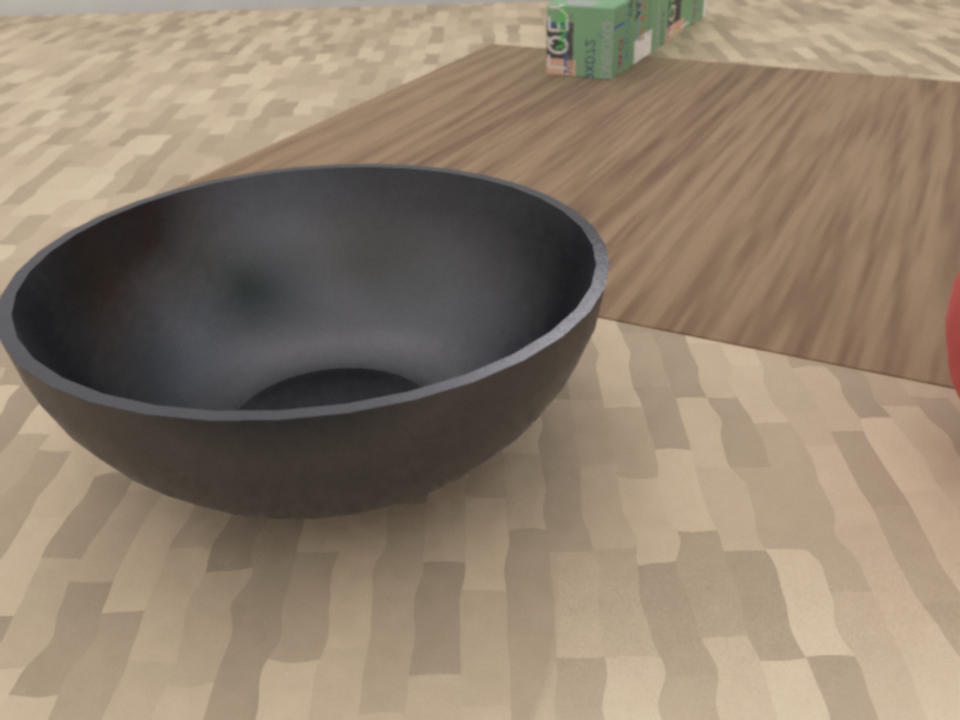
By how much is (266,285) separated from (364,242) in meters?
0.03

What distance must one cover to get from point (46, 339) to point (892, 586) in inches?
7.47

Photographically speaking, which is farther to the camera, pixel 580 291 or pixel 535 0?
pixel 535 0

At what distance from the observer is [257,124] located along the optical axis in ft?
1.61

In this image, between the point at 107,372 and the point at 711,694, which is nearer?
the point at 711,694

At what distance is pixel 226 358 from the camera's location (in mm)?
262

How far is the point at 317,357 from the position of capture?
0.883ft

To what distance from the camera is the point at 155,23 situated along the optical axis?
743mm

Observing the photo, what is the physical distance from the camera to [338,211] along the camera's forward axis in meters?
0.28

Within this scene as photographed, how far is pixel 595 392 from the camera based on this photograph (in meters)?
0.26

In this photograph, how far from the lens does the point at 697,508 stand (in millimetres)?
215

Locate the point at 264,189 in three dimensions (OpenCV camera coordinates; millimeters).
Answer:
(-62, -49, 273)

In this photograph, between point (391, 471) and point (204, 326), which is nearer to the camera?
point (391, 471)

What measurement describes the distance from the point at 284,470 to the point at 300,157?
29.7cm

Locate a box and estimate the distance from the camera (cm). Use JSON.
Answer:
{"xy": [612, 33], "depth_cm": 53.5}

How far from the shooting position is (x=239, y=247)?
273mm

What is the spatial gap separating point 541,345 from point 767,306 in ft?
0.46

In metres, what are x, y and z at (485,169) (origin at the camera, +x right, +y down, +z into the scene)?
(0.002, -0.084, 0.418)
